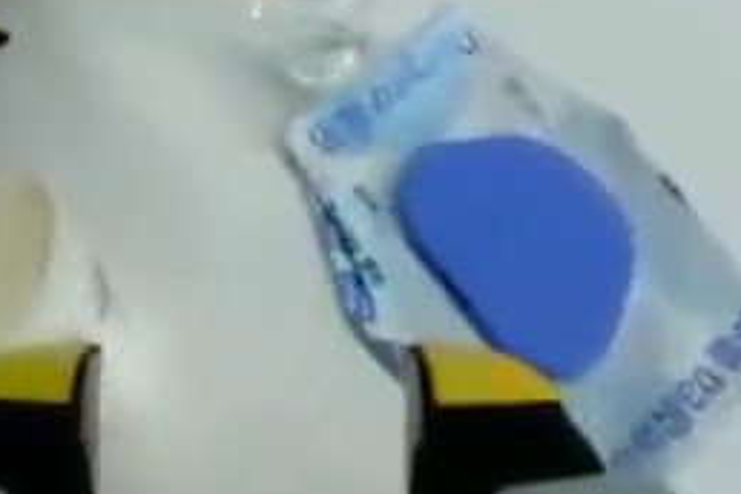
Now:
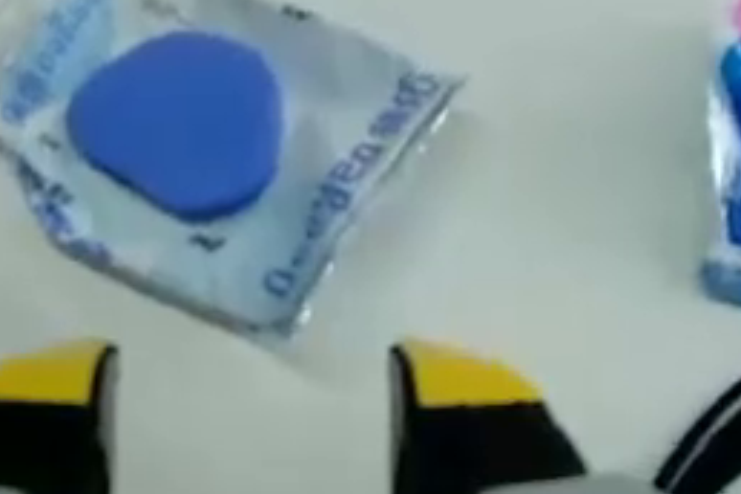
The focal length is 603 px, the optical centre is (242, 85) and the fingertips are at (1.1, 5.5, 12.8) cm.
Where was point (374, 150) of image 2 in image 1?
[715, 381]
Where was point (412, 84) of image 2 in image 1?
out of view
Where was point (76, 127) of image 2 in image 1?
[407, 199]
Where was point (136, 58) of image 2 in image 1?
[492, 150]
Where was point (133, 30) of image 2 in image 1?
[488, 111]
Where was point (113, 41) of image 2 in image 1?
[462, 112]
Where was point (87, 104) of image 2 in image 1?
[426, 179]
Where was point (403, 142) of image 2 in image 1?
[740, 384]
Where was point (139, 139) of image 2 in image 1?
[480, 247]
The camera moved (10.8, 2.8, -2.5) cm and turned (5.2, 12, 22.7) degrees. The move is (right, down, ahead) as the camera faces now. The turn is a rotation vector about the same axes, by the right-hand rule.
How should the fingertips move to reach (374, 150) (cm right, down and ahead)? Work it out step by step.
In image 1: (715, 381)
Lens distortion: too large to triangulate
Estimated depth ≈ 18.3 cm
Right of the camera = (x − centre x) × depth / focal length = (374 − 242) × 18.3 / 603 = 4.0 cm
Down from the camera = (y − centre y) × depth / focal length = (150 − 85) × 18.3 / 603 = 2.0 cm
Offset = (right, down, depth) − fingertips = (4.0, 2.0, 18.3) − (1.1, 5.5, 12.8) = (2.9, -3.5, 5.5) cm
Between the fingers? no
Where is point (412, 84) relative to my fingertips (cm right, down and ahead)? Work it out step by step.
In image 1: out of view, so can't triangulate
Estimated depth ≈ 19.8 cm
Right of the camera = (x − centre x) × depth / focal length = (412 − 242) × 19.8 / 603 = 5.6 cm
Down from the camera = (y − centre y) × depth / focal length = (84 − 85) × 19.8 / 603 = 0.0 cm
Offset = (right, down, depth) − fingertips = (5.6, 0.0, 19.8) − (1.1, 5.5, 12.8) = (4.5, -5.5, 7.0) cm
Between the fingers? no
